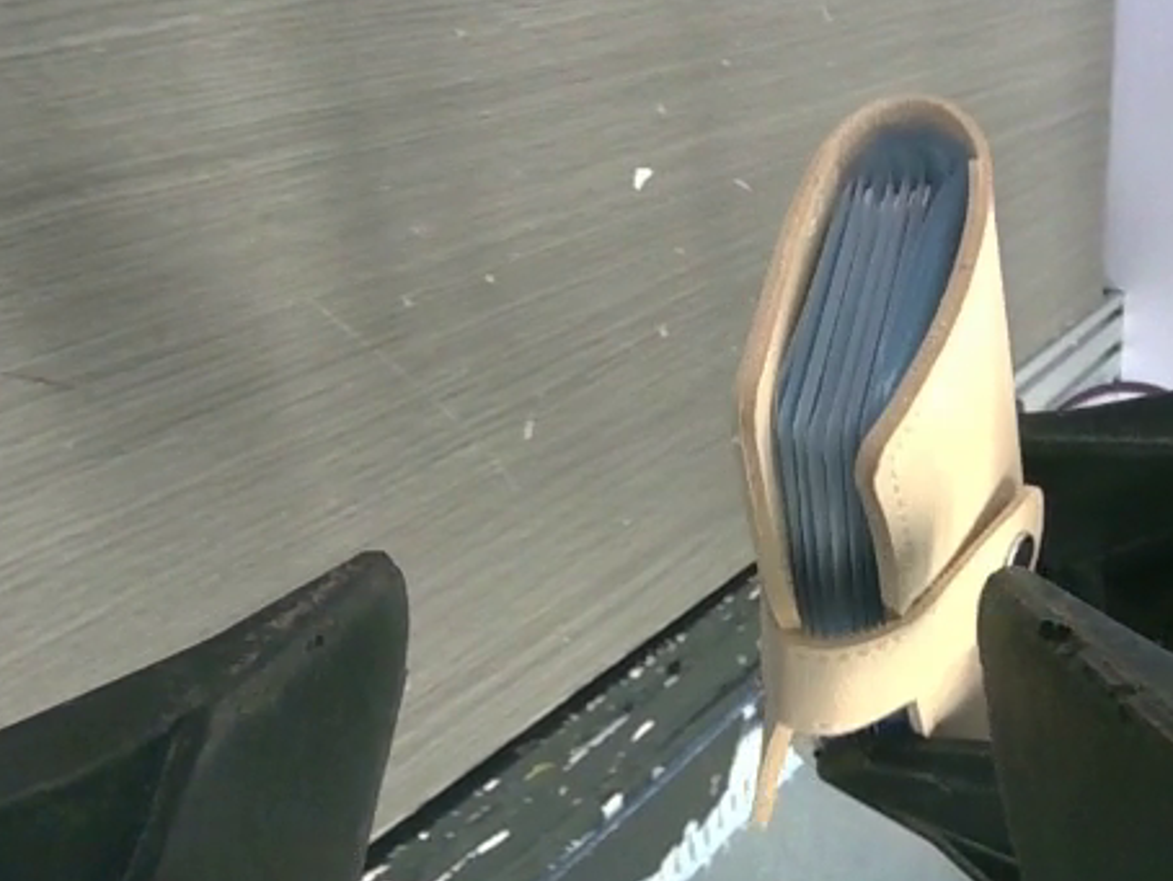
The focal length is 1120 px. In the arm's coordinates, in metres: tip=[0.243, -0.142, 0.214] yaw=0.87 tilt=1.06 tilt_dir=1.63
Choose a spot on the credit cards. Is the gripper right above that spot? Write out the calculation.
Credit cards: at (869, 362)
Going straight down, the gripper lands at: (42, 395)
Offset right in the picture ≈ 0.009 m
Offset up in the picture ≈ 0.028 m
Picture right, in the arm's axes = (cos(yaw), sin(yaw)) = (cos(0.87), sin(0.87)) = (0.645, 0.764)
Picture up, in the arm's axes = (-sin(yaw), cos(yaw)) = (-0.764, 0.645)
Move = offset right · picture right + offset up · picture up = 0.009 · (0.645, 0.764) + 0.028 · (-0.764, 0.645) = (-0.016, 0.025) m
Goal = tip + move = (0.243, -0.142) + (-0.016, 0.025) = (0.227, -0.117) m
Distance to move = √((-0.016)² + 0.025²) = 0.030 m
Lined up (within 0.02 m)? 0.030 ≥ 0.02, so no
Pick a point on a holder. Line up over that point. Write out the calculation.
Holder: at (957, 404)
Going straight down, the gripper lands at: (42, 395)
Offset right in the picture ≈ 0.020 m
Offset up in the picture ≈ 0.022 m
Picture right, in the arm's axes = (cos(yaw), sin(yaw)) = (cos(0.87), sin(0.87)) = (0.645, 0.764)
Picture up, in the arm's axes = (-sin(yaw), cos(yaw)) = (-0.764, 0.645)
Move = offset right · picture right + offset up · picture up = 0.020 · (0.645, 0.764) + 0.022 · (-0.764, 0.645) = (-0.004, 0.029) m
Goal = tip + move = (0.243, -0.142) + (-0.004, 0.029) = (0.239, -0.113) m
Distance to move = √((-0.004)² + 0.029²) = 0.029 m
Lined up to begin with (within 0.02 m)? 0.029 ≥ 0.02, so no
